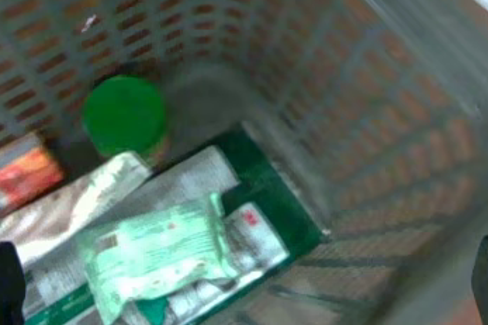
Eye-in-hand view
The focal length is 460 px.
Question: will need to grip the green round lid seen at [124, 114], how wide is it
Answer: Just about 7.1 centimetres.

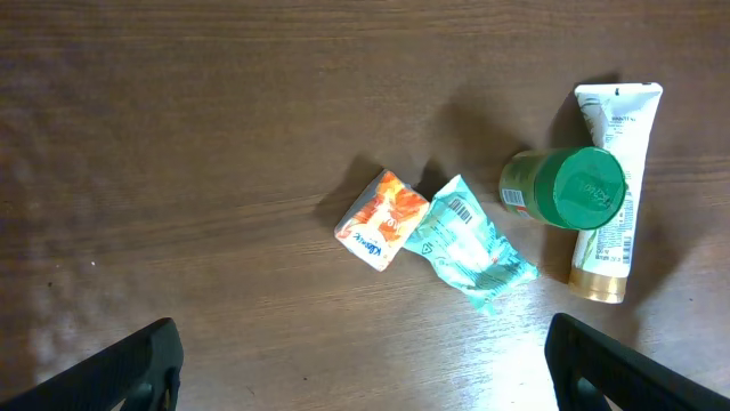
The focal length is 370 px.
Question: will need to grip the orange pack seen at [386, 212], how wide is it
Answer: Just about 5.6 centimetres.

